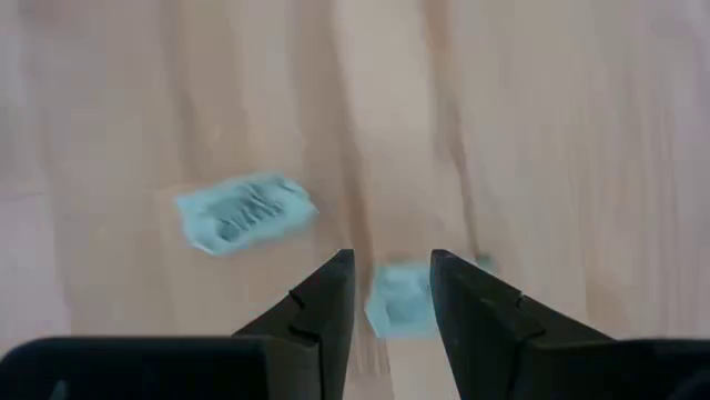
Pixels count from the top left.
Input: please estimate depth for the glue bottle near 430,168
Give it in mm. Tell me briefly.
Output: This image doesn't seem to have a glue bottle in it.
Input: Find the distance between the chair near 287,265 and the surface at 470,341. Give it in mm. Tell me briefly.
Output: I don't see a chair.
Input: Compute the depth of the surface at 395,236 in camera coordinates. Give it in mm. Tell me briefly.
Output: Around 161 mm.
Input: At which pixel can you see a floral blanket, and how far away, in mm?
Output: I can't answer that: there isn't a floral blanket in the photo.
